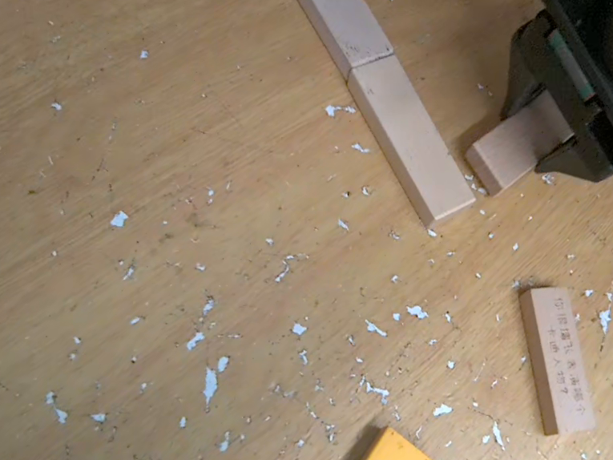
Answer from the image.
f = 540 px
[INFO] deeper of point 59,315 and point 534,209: point 534,209
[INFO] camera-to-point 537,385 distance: 263 millimeters
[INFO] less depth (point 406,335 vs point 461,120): point 406,335
